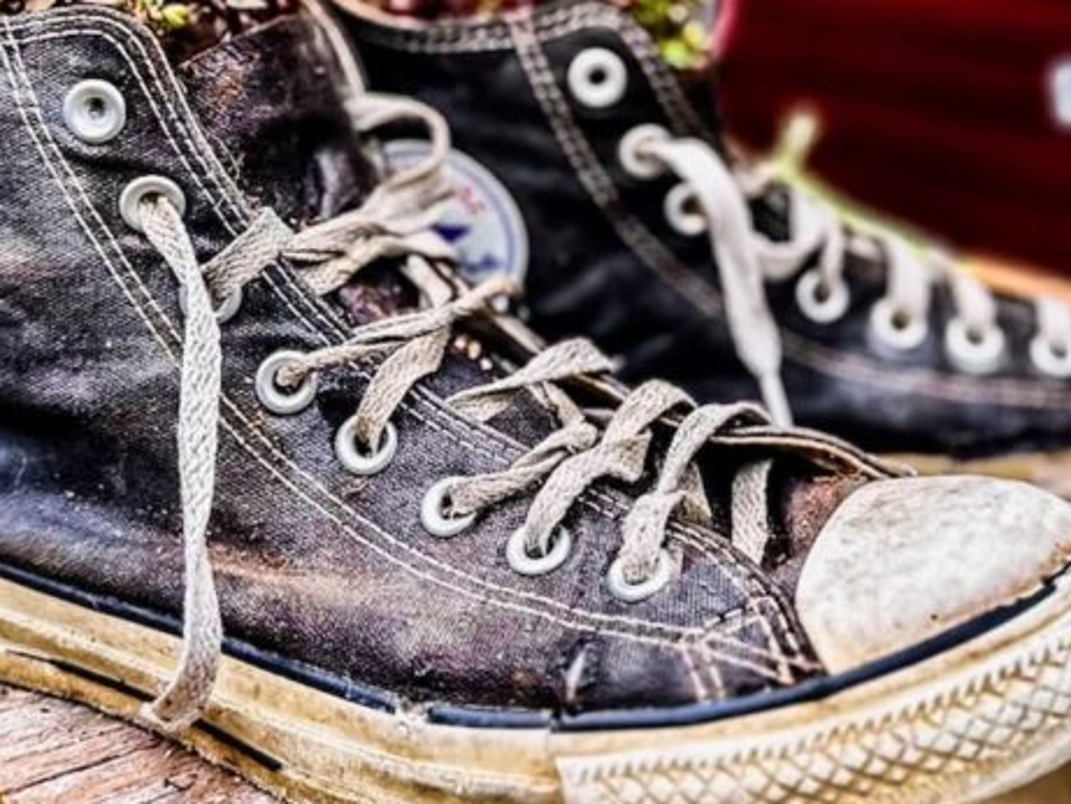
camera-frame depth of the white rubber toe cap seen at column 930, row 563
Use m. 0.519 metres
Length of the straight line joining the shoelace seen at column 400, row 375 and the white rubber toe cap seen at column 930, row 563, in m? 0.123 metres
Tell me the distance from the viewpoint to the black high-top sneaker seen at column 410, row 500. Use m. 0.548 metres
